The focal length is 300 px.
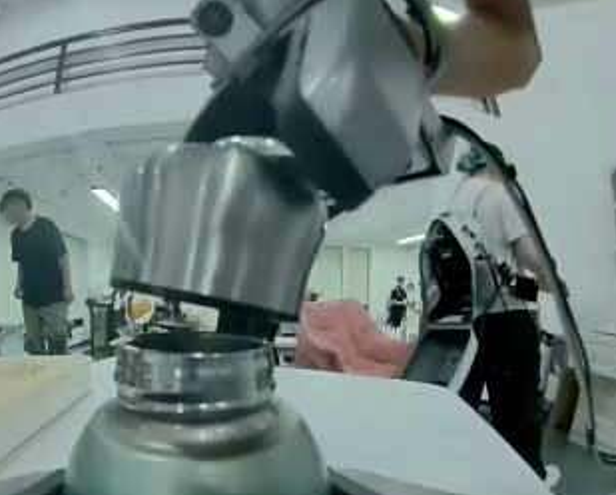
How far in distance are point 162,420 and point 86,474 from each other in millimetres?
28

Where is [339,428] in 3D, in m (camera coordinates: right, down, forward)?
(0.039, 0.159, 0.251)

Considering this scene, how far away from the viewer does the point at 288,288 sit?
0.06 m

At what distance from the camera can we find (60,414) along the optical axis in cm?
17.9

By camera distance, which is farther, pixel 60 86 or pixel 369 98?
pixel 60 86

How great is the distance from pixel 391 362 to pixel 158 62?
2900mm

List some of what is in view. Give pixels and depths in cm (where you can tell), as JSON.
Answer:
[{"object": "pink cloth", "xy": [355, 332]}, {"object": "rounded steel lid", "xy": [222, 232], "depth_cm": 5.3}]

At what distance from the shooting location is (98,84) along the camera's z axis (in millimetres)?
2059

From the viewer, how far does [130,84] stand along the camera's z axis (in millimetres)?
2121

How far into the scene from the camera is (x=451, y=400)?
36.0cm

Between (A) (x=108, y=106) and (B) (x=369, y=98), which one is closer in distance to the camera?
(B) (x=369, y=98)

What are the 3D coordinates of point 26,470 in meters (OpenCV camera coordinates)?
(-0.171, 0.138, 0.097)

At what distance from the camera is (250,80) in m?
0.12

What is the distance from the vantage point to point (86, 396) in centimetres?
23.3

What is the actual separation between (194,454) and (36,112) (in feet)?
9.88

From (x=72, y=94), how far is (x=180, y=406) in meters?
2.94

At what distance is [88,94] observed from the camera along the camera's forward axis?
199.4cm

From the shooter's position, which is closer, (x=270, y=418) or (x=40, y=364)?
(x=270, y=418)
